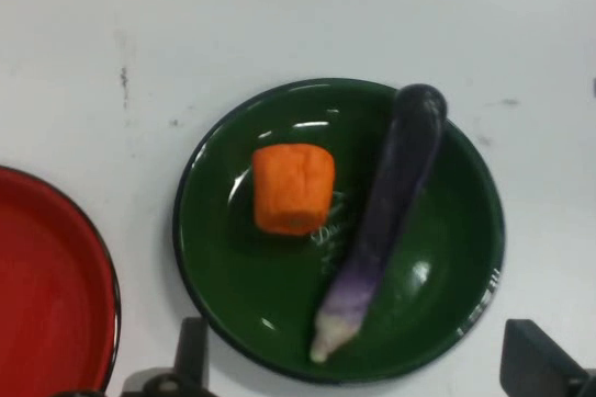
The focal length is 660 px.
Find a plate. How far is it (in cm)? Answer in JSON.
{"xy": [258, 284], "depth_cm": 45.3}
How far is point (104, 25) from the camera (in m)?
0.55
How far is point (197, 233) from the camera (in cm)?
45.5
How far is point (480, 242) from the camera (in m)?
0.44
